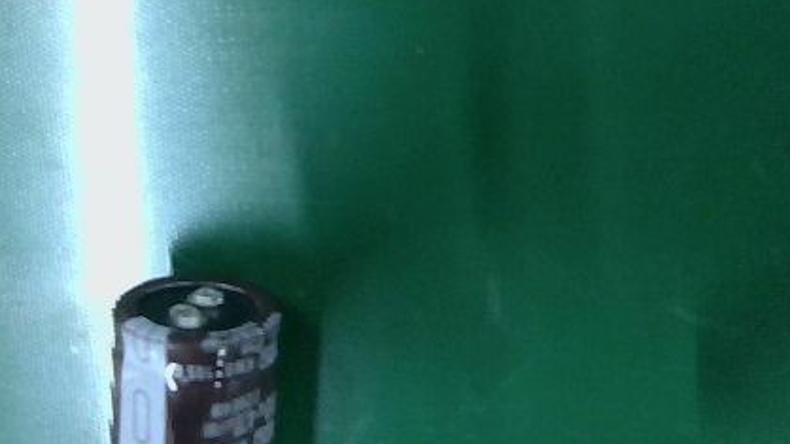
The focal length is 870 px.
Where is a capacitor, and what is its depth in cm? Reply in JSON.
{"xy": [193, 348], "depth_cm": 15.0}
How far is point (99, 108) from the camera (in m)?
0.168
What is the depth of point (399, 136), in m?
0.161
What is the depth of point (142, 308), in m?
0.160
